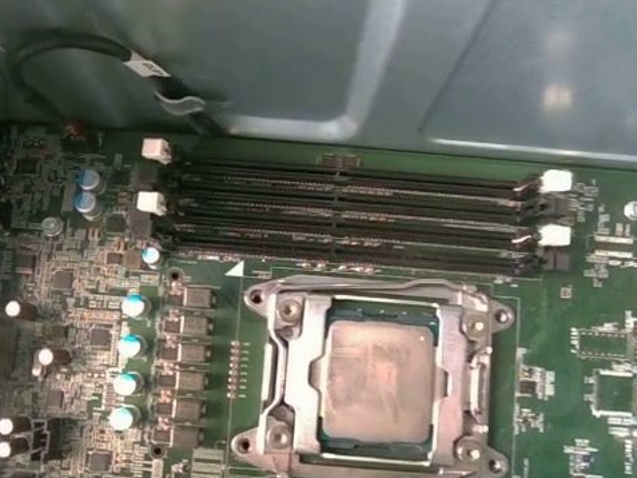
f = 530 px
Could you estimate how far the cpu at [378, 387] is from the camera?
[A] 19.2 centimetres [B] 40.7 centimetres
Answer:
A
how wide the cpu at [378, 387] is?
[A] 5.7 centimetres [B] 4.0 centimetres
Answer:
B
